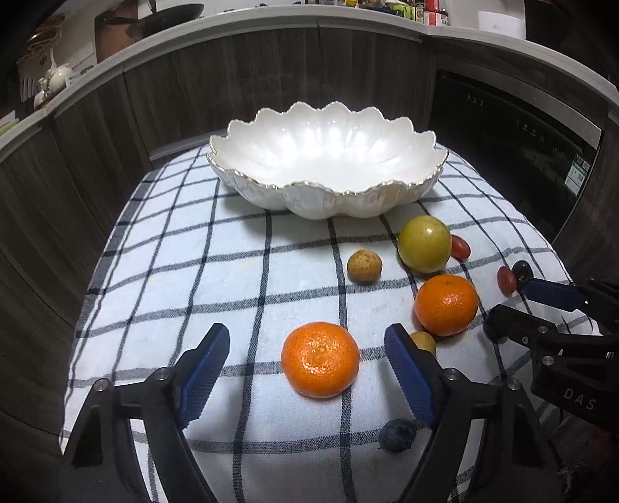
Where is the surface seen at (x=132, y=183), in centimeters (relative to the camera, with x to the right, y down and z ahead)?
(-63.5, -29.0, 66.1)

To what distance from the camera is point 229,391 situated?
0.431 ft

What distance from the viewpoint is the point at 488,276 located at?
6.99 inches

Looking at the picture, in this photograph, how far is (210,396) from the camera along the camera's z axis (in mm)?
128

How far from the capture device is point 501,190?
1.533ft

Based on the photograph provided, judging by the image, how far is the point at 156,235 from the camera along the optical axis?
0.234 m

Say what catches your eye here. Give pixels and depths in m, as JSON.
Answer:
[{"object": "scalloped white bowl", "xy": [328, 154], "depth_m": 0.337}, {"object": "checked cloth", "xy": [239, 271], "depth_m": 0.199}, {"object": "blueberry", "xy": [397, 435], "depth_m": 0.098}]

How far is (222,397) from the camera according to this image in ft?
0.421

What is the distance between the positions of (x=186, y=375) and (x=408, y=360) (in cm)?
8.4

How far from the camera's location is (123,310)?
0.169 meters

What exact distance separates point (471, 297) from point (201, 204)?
0.292m

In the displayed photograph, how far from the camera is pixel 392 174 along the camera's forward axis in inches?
11.24

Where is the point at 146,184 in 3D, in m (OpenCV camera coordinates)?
(-0.265, -0.130, 0.313)

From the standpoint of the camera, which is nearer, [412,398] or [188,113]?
[412,398]

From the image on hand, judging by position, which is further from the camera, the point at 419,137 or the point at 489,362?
the point at 419,137

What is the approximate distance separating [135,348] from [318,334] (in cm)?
14.9

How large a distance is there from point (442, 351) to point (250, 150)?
32.6 cm

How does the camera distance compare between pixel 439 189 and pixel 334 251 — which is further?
pixel 439 189
